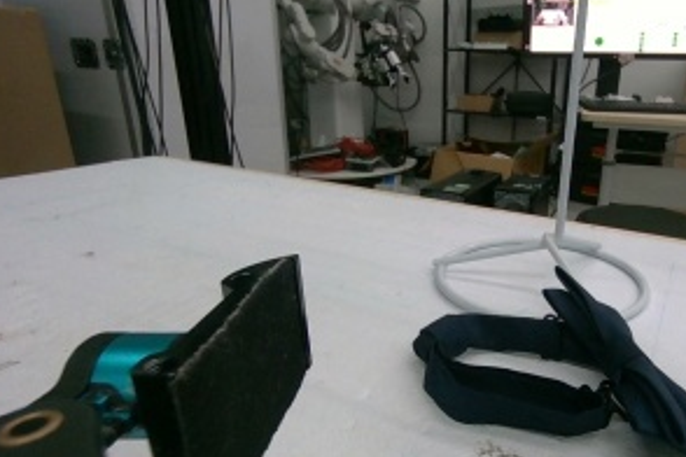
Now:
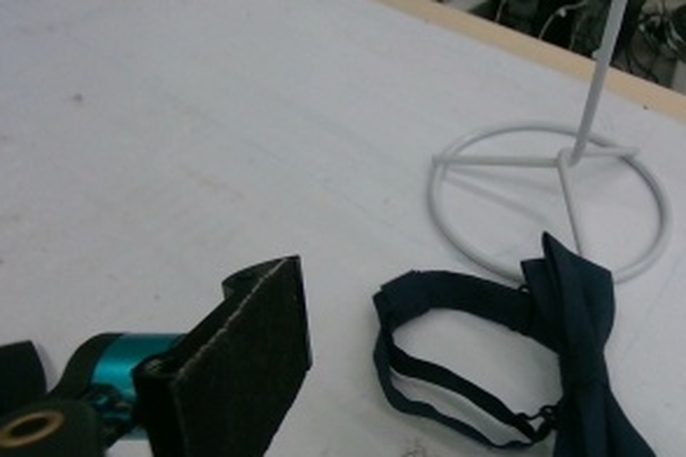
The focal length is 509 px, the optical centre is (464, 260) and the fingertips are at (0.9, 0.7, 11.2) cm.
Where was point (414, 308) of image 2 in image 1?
[456, 342]
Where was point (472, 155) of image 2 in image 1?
[467, 255]
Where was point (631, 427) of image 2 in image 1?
[684, 391]
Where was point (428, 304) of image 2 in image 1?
[467, 339]
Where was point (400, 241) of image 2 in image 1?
[421, 315]
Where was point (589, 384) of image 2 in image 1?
[636, 357]
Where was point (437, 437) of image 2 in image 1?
[507, 437]
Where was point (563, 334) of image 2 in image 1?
[598, 336]
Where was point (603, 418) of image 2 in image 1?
[660, 378]
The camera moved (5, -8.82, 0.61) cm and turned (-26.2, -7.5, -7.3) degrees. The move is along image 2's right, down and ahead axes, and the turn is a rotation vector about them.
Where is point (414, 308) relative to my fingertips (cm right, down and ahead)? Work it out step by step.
Match in image 1: (456, 342)
Lens distortion: small
Corrected for the turn = (456, 342) rotated by (26.2, 7.5, 7.3) degrees = (529, 107)
Shift in y = 107 - 308 = -201 px
Pixels from centre = 107 - 260 = -153 px
Depth = (focal length * move down - pixels from centre * move ahead) / shift = (509 * (-8.82) - (-153) * 0.61) / (-201) = (-4489.38 - (-93.33)) / (-201) = -4396.05 / (-201) = 21.9 cm
Right of the camera = (x - centre x) * depth / focal length = (414 - 464) * 21.9 / 509 = -2.2 cm
Down from the camera = (y - centre y) * depth / focal length = (308 - 260) * 21.9 / 509 = 2.1 cm
Offset = (right, down, depth) - fingertips = (-2.2, 2.1, 21.9) - (0.9, 0.7, 11.2) = (-3.1, 1.4, 10.7) cm
Between the fingers? no
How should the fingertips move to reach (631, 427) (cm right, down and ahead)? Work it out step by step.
Match in image 1: (684, 391)
Lens distortion: small
Corrected for the turn = (684, 391) rotated by (26.2, 7.5, 7.3) degrees = (758, 188)
Shift in y = 188 - 427 = -239 px
Pixels from centre = 188 - 260 = -72 px
Depth = (focal length * move down - pixels from centre * move ahead) / shift = (509 * (-8.82) - (-72) * 0.61) / (-239) = (-4489.38 - (-43.92)) / (-239) = -4445.46 / (-239) = 18.6 cm
Right of the camera = (x - centre x) * depth / focal length = (631 - 464) * 18.6 / 509 = 6.1 cm
Down from the camera = (y - centre y) * depth / focal length = (427 - 260) * 18.6 / 509 = 6.1 cm
Offset = (right, down, depth) - fingertips = (6.1, 6.1, 18.6) - (0.9, 0.7, 11.2) = (5.2, 5.4, 7.4) cm
Between the fingers? no
